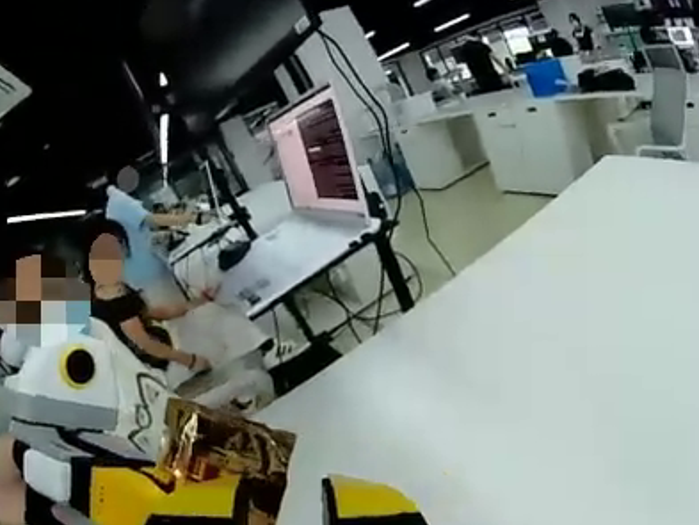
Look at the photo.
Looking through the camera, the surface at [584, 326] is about 0.40 metres away.
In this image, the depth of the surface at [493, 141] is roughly 2.73 metres.
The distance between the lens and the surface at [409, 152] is 3.65 metres.
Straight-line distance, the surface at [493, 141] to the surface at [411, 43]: 3.49 metres.
